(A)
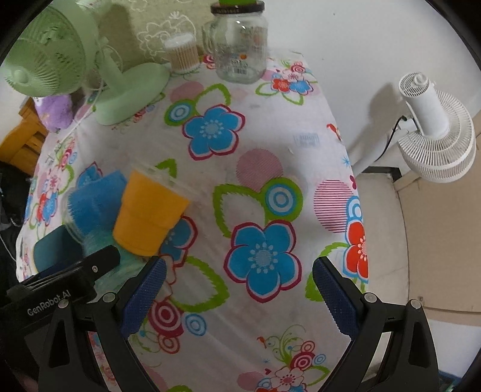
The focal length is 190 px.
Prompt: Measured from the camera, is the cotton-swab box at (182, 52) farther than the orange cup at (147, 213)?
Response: Yep

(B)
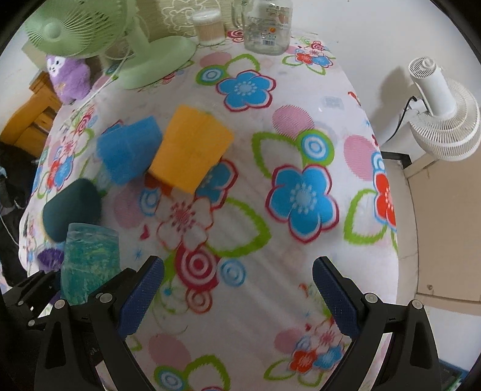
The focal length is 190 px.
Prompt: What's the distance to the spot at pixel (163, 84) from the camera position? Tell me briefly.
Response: 26.0 cm.

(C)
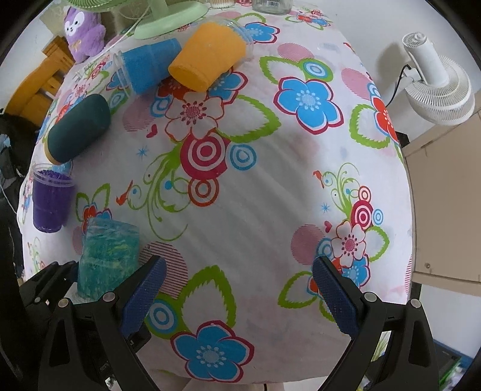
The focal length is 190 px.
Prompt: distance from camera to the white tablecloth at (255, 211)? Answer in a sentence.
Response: It's roughly 16.2 cm from the lens.

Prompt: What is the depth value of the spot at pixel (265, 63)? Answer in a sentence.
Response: The depth is 18.7 cm.

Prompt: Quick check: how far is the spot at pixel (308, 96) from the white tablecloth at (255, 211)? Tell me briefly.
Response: ~14.6 cm

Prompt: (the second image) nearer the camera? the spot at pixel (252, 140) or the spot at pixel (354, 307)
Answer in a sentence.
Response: The closer one is the spot at pixel (354, 307).

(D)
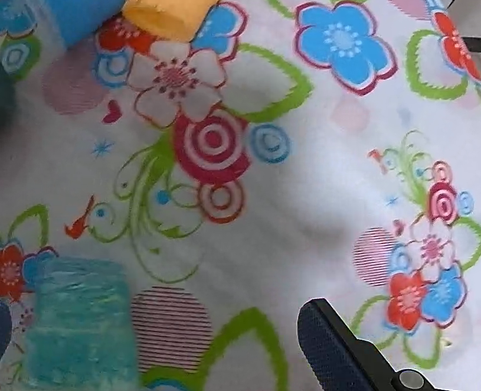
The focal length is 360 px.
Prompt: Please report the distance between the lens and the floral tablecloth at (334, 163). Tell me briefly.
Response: About 23.3 cm.

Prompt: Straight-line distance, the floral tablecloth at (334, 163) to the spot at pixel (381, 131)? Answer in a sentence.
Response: My estimate is 4.4 cm.

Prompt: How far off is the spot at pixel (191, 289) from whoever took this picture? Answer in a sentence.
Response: That's 21.5 cm.

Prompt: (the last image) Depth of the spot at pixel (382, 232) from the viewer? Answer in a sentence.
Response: That's 22.4 cm.

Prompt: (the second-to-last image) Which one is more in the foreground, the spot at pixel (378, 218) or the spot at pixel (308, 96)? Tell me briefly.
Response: Going with the spot at pixel (378, 218).

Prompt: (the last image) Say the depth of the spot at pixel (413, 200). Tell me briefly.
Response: Estimated at 22.9 cm.

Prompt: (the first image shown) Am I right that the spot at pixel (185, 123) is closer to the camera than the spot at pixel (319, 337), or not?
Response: Nope

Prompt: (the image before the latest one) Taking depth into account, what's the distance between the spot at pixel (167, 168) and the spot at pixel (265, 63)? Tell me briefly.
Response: approx 18.2 cm

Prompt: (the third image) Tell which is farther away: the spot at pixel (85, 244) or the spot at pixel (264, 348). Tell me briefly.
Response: Probably the spot at pixel (264, 348).

